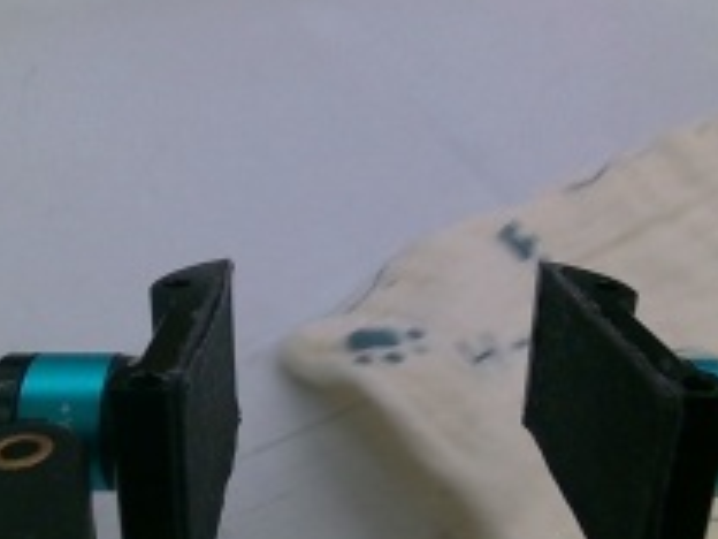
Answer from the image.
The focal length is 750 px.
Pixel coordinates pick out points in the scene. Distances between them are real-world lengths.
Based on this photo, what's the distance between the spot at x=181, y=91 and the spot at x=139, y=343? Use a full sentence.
The estimated distance from the spot at x=139, y=343 to the spot at x=181, y=91 is 96 mm.
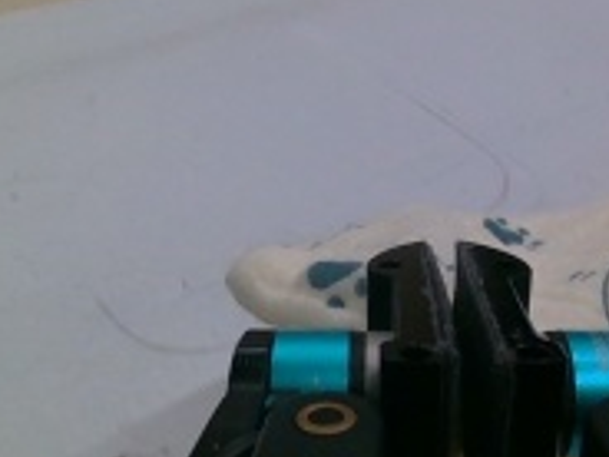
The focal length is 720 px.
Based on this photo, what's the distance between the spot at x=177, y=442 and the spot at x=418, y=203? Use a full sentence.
The estimated distance from the spot at x=418, y=203 to the spot at x=177, y=442 is 113 mm.
